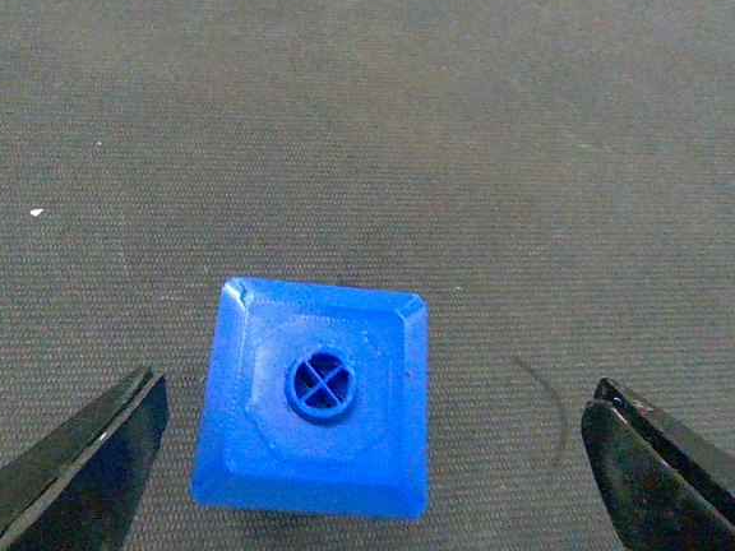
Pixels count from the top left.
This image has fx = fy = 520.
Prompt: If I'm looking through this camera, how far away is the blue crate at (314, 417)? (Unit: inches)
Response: Roughly 3.8 inches.

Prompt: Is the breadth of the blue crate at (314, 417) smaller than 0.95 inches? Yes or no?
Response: no

